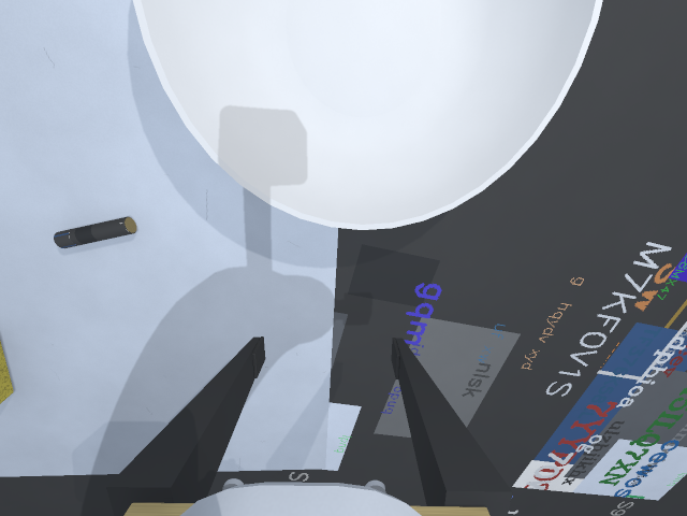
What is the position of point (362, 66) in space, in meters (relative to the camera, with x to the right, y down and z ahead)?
(0.010, -0.099, 0.159)

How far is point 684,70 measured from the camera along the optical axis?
17.2cm

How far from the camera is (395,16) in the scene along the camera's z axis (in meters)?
0.151

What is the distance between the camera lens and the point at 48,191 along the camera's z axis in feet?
0.586

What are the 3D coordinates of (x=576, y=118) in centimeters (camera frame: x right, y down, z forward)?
(13.7, -8.2, 17.9)

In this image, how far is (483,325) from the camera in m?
0.238

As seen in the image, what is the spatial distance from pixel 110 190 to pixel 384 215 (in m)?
0.162

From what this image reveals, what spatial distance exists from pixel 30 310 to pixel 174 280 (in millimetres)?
102

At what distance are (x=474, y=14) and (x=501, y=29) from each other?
0.60 inches

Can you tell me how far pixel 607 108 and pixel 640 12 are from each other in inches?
1.77

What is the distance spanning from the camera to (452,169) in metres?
0.161

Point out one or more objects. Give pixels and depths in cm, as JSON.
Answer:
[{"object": "bowl", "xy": [366, 95], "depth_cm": 16.4}, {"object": "battery", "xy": [94, 232], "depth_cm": 18.0}]

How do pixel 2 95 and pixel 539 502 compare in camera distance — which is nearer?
pixel 2 95

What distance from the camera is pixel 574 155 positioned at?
0.188 metres

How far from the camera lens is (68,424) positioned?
25.4cm

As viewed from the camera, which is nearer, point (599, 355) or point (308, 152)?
point (308, 152)

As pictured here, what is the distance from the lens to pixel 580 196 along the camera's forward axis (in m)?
0.199

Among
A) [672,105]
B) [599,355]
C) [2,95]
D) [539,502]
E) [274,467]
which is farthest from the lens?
[539,502]
